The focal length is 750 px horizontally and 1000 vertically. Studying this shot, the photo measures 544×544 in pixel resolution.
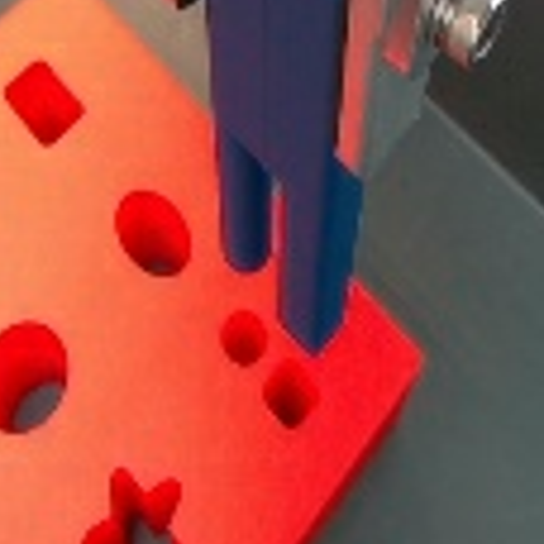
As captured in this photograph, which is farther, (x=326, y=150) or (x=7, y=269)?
(x=7, y=269)

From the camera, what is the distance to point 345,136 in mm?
135

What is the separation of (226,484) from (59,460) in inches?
2.46

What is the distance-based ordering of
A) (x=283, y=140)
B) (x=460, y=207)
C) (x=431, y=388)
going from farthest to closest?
(x=460, y=207)
(x=431, y=388)
(x=283, y=140)

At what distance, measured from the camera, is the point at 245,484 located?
0.281 meters

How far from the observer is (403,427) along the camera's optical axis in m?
0.344

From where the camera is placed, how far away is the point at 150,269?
0.352m

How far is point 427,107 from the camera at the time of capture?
409 mm

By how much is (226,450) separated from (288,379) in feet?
0.121

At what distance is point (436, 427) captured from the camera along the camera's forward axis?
345mm

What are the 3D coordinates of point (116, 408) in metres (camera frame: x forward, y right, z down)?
(0.287, -0.060, 0.039)

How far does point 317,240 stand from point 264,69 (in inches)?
1.36

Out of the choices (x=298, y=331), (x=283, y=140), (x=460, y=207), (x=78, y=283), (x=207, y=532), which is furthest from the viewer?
(x=460, y=207)

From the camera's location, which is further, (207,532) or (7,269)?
(7,269)

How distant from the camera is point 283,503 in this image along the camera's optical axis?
0.279m

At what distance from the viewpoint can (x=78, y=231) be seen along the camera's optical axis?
313mm

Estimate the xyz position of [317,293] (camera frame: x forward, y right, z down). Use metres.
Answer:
(0.181, 0.011, 0.004)

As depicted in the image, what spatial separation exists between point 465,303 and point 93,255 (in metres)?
0.179

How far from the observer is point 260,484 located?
0.281 metres

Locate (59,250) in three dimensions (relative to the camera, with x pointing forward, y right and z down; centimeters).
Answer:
(31.0, -8.9, -0.7)

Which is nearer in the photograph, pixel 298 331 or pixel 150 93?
pixel 298 331

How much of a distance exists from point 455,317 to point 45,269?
0.193 m

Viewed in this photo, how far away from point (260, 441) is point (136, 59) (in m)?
0.150
